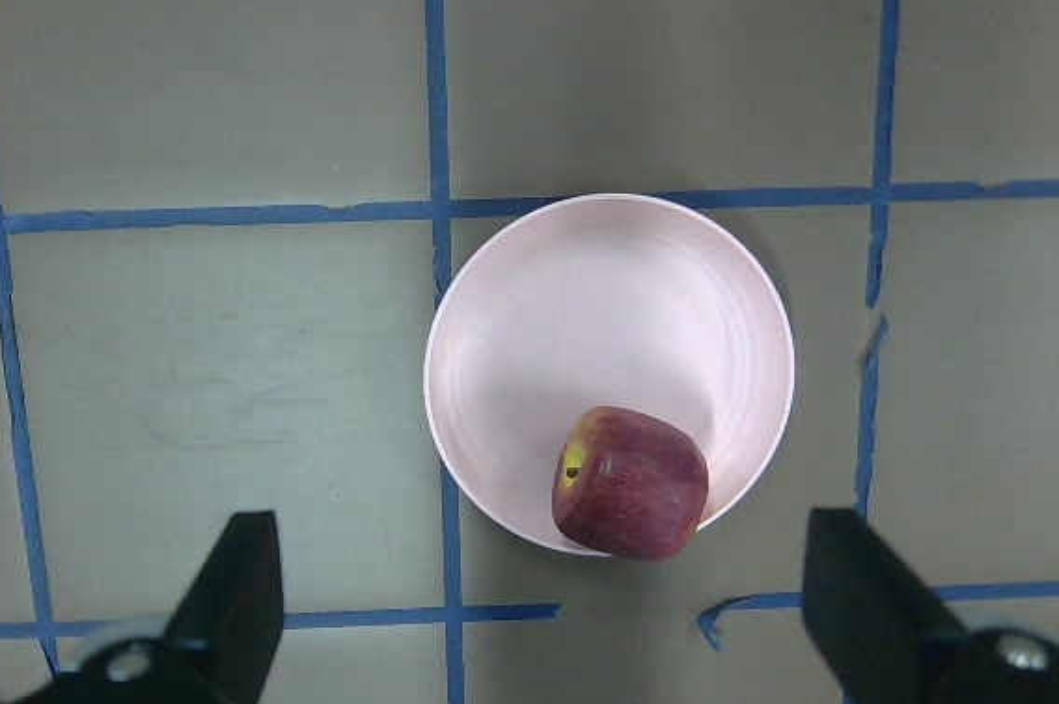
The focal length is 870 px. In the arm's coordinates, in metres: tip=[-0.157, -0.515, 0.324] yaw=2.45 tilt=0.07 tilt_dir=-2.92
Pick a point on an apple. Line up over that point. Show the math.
Apple: at (631, 481)
Where the gripper would land: (489, 303)
Offset right in the picture ≈ 0.065 m
Offset up in the picture ≈ -0.077 m
Picture right, in the arm's axes = (cos(yaw), sin(yaw)) = (cos(2.45), sin(2.45)) = (-0.770, 0.638)
Picture up, in the arm's axes = (-sin(yaw), cos(yaw)) = (-0.638, -0.770)
Move = offset right × picture right + offset up × picture up = 0.065 × (-0.770, 0.638) + (-0.077) × (-0.638, -0.770) = (-0.001, 0.101) m
Goal = tip + move = (-0.157, -0.515) + (-0.001, 0.101) = (-0.158, -0.414) m
Length of the move = √((-0.001)² + 0.101²) = 0.101 m
Lined up to begin with (within 0.02 m)? 0.101 ≥ 0.02, so no
